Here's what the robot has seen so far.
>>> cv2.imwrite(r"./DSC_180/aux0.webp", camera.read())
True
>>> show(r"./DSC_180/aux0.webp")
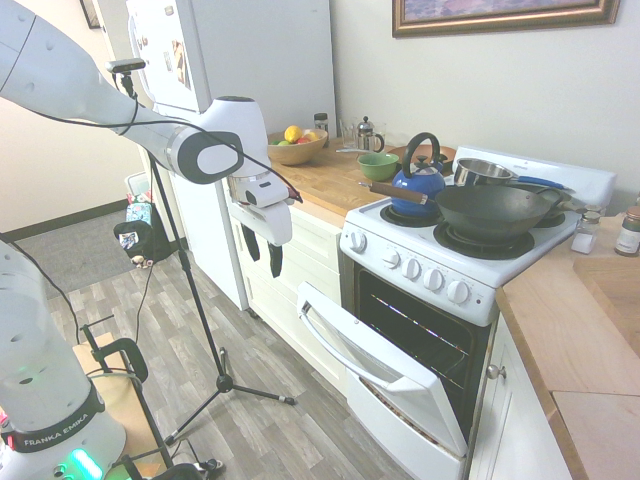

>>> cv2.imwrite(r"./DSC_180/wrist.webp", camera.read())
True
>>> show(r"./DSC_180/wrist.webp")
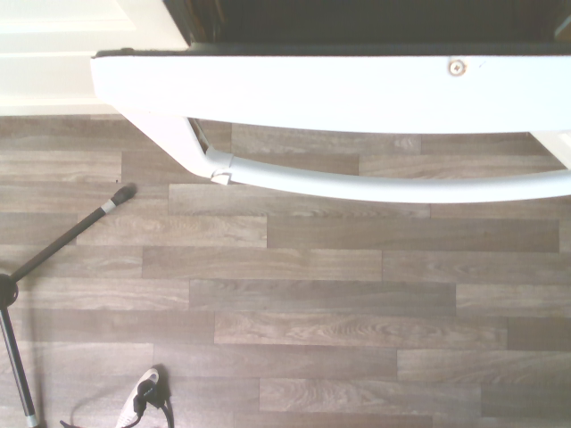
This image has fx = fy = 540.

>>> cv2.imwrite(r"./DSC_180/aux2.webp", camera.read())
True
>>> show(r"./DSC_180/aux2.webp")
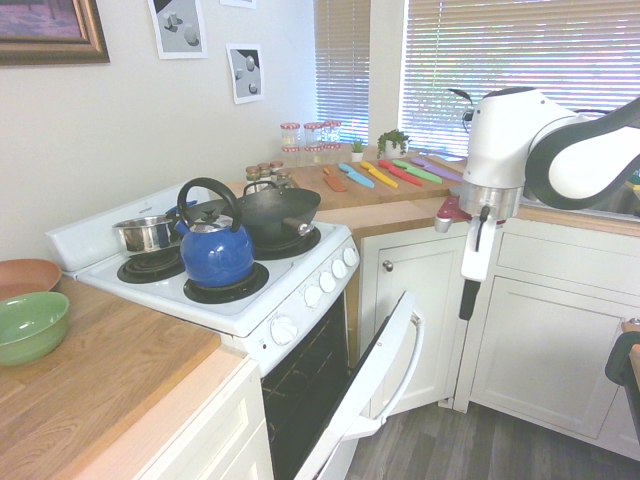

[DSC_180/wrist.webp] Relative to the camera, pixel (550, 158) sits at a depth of 1.262 m.
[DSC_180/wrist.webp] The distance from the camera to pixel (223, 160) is 0.429 m.
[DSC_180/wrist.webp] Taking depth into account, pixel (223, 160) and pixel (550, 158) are 1.065 m apart.
